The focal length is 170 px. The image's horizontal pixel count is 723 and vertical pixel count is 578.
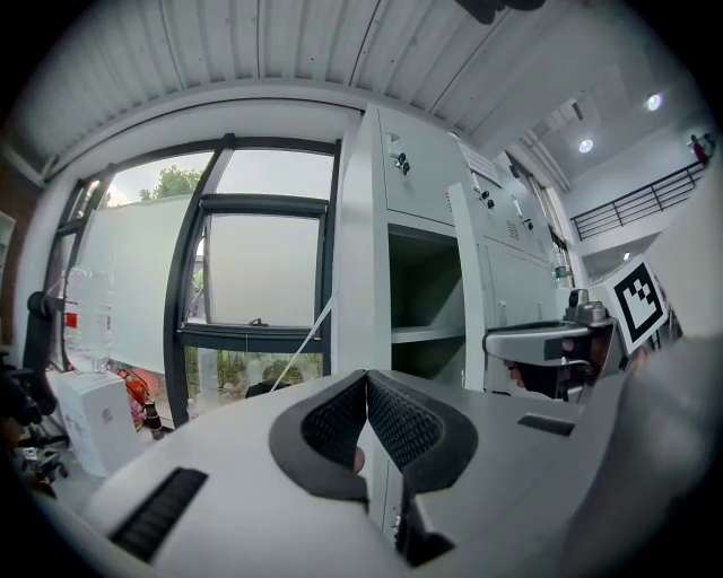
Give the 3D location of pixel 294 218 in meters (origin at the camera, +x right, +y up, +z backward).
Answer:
(-0.460, 0.467, -1.051)

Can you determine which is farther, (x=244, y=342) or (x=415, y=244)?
(x=244, y=342)

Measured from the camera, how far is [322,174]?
1144 millimetres

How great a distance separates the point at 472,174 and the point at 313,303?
102.3 cm

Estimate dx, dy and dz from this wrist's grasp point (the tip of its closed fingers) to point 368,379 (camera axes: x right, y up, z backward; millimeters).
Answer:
(-4, -4, 12)

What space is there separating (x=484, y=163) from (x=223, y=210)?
1432mm

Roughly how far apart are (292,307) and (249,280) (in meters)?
0.331

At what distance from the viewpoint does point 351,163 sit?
559 millimetres

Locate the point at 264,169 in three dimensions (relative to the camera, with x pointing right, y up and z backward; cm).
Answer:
(-74.1, 89.5, -103.3)

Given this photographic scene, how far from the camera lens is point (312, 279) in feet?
3.470

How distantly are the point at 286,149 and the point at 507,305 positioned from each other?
171.9 cm

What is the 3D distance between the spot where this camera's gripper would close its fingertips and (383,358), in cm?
16.2

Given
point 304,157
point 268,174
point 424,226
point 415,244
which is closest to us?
point 424,226

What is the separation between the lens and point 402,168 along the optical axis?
349 millimetres

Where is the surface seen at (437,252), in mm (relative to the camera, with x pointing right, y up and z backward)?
(211, 101, -452)

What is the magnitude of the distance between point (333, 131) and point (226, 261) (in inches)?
49.49

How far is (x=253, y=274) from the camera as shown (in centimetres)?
97.6

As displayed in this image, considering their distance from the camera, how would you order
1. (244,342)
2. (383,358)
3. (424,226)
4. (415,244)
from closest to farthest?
(383,358) < (424,226) < (415,244) < (244,342)

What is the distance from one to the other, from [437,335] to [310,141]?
5.402 feet

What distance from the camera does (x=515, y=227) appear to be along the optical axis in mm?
474

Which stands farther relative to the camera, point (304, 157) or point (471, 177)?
point (304, 157)

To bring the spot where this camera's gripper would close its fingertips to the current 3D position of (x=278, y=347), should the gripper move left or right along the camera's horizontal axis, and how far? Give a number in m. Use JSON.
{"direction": "left", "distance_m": 0.459}

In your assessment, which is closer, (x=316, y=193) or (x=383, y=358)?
(x=383, y=358)

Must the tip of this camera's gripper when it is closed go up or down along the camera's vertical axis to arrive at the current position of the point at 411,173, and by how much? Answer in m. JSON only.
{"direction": "up", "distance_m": 0.328}

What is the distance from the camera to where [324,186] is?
1.126 m

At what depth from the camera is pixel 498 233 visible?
422 millimetres

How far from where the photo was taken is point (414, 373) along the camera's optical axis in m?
0.625
